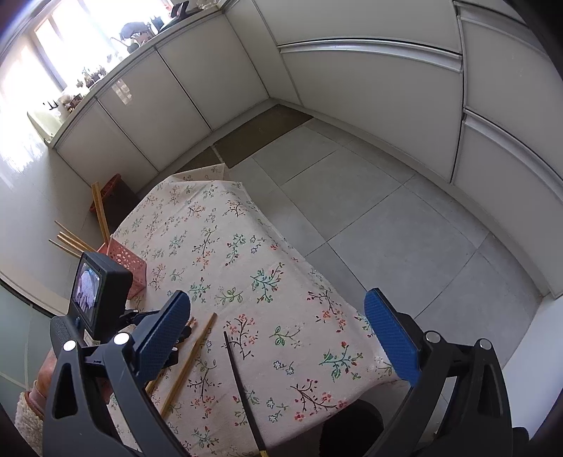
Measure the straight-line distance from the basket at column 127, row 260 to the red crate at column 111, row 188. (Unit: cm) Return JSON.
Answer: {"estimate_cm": 75.2}
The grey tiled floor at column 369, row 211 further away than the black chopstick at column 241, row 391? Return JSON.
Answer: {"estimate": true}
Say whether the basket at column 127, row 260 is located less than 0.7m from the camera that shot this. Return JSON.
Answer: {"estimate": true}
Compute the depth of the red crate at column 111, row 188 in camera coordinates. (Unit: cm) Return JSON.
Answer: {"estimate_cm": 81.4}
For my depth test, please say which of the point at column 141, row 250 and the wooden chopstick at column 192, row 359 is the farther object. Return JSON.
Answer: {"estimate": "point at column 141, row 250"}
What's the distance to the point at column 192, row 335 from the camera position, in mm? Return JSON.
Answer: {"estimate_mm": 261}
